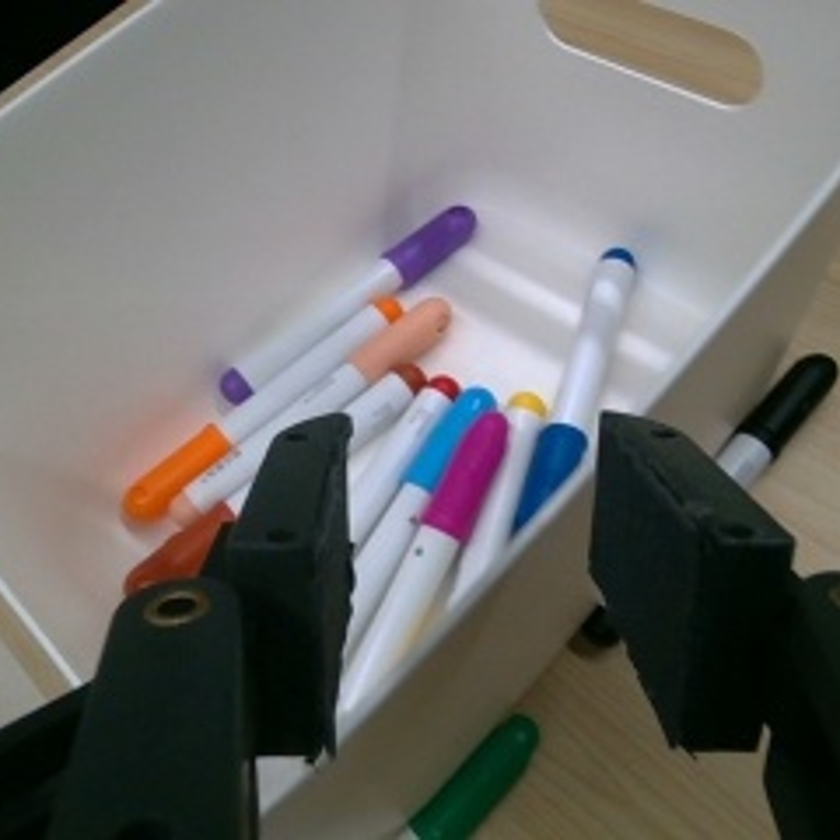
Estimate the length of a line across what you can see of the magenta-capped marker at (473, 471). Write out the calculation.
Physical size ≈ 4.6 cm
Endpoints: (444, 530), (502, 414)
Apparent size = √((502 - 444)² + (530 - 414)²) = 130 px
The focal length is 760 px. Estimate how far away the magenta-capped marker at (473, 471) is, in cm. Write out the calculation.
Distance = focal length × physical size / apparent size = 760 × 4.6 / 130 = 26.9 cm
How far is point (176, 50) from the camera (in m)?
0.224
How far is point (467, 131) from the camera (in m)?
0.307
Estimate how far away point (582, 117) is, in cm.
27.9
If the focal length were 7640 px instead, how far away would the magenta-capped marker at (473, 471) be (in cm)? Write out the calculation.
Distance = focal length × physical size / apparent size = 7640 × 4.6 / 130 = 270.3 cm
